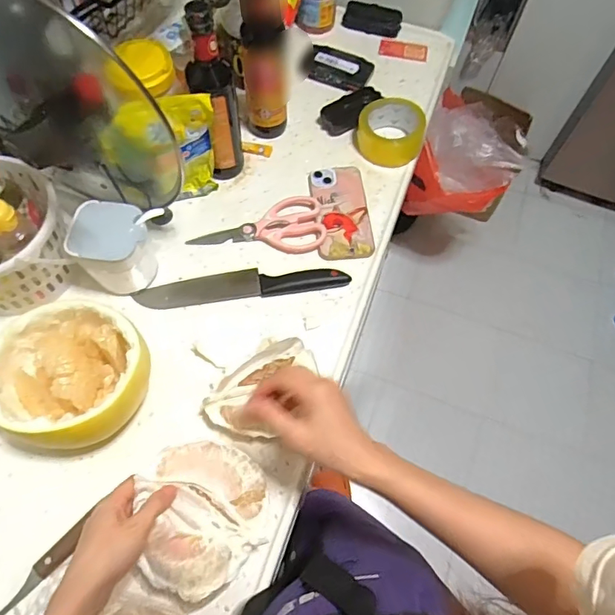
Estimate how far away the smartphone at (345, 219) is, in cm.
70.6
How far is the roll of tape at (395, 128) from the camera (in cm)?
74.2
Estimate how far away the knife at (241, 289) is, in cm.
64.9
